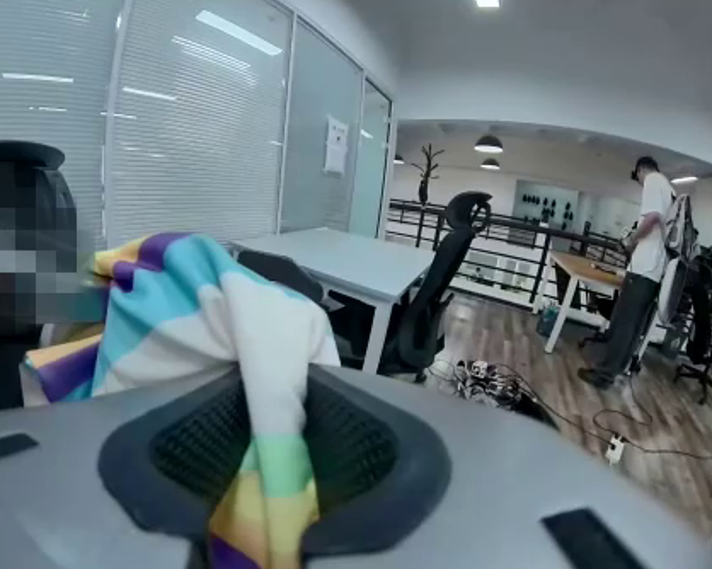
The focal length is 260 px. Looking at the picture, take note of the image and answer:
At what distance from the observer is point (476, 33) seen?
2210 millimetres

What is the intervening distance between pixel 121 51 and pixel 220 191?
0.835m

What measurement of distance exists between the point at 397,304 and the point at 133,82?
59.85 inches

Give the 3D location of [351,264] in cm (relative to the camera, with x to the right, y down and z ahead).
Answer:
(-1.8, -9.1, 124.1)

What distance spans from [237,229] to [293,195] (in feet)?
1.718

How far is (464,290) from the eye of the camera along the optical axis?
3.275m

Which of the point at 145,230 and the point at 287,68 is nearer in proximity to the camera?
the point at 145,230

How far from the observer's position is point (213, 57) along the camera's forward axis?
830 millimetres

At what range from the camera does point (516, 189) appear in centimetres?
514.2

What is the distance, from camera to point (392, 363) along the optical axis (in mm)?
1179

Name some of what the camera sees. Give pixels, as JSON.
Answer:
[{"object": "striped cloth", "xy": [251, 469]}]

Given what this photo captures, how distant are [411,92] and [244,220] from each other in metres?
2.870

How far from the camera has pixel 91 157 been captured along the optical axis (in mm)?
566

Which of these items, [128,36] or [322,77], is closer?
[128,36]

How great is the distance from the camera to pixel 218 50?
835 millimetres

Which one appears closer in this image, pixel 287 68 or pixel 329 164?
pixel 287 68

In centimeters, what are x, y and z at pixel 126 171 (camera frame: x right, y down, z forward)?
(-92.6, -44.2, 71.5)

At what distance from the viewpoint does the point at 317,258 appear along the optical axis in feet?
4.206
